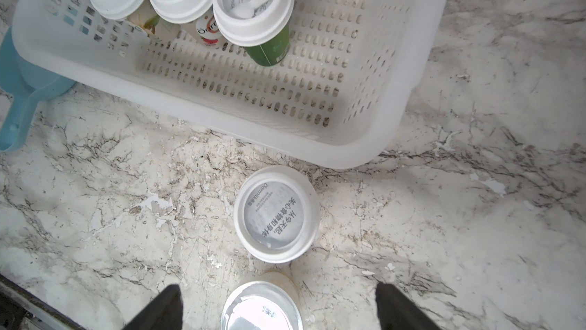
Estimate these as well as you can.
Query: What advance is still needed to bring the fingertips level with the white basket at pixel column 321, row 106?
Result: 19.9 centimetres
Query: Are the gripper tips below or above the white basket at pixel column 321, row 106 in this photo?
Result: below
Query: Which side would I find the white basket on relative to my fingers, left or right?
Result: right
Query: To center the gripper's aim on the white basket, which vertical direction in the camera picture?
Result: up
